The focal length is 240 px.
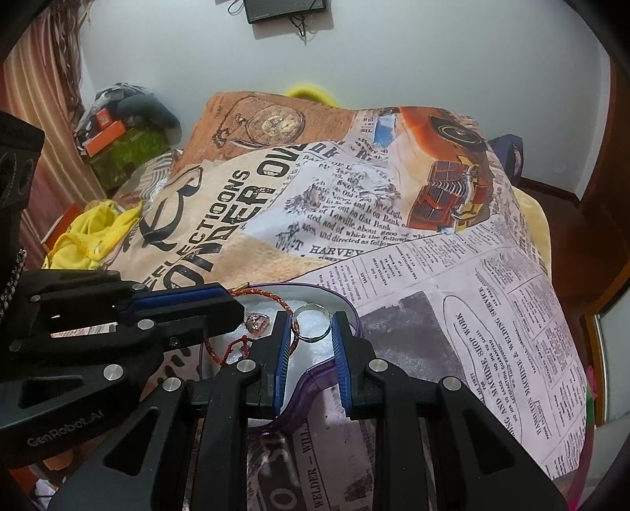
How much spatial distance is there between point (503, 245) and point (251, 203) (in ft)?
0.91

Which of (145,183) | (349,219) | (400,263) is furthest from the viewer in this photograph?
(145,183)

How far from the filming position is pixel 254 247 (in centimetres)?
21.5

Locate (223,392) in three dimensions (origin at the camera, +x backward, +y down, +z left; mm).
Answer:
(-63, 40, 25)

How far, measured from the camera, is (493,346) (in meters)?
0.12

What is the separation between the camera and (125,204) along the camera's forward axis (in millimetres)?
768

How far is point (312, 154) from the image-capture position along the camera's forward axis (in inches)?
11.69

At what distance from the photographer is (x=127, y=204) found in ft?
2.50

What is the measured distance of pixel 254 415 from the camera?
2.51 inches

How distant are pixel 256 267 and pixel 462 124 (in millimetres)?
597

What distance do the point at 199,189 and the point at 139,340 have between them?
0.838ft

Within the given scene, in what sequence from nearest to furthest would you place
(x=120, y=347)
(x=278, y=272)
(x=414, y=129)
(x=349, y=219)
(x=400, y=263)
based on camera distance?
(x=120, y=347)
(x=400, y=263)
(x=278, y=272)
(x=349, y=219)
(x=414, y=129)

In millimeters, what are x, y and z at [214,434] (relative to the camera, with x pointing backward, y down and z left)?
(-47, 45, 23)

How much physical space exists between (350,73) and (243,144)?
94.7 cm

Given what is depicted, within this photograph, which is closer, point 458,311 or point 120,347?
point 120,347

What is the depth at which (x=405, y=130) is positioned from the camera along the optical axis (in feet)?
1.49

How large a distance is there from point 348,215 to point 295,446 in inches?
7.82

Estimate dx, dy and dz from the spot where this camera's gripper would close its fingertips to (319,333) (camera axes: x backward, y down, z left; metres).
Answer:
(-0.010, 0.007, -0.006)

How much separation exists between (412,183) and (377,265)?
0.15 m

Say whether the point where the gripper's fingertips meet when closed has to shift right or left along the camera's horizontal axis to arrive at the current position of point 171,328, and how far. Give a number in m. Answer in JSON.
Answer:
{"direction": "left", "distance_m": 0.055}

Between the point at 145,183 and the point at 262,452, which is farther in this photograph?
the point at 145,183

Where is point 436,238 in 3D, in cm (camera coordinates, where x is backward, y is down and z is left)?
(-20.9, -2.1, -12.4)

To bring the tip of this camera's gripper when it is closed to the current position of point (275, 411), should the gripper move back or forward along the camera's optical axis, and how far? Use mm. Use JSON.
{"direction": "back", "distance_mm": 65}

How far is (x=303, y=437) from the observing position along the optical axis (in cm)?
11.2

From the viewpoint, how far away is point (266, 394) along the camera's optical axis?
67mm

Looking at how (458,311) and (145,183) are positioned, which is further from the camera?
(145,183)

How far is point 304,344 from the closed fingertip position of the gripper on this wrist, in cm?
1.5
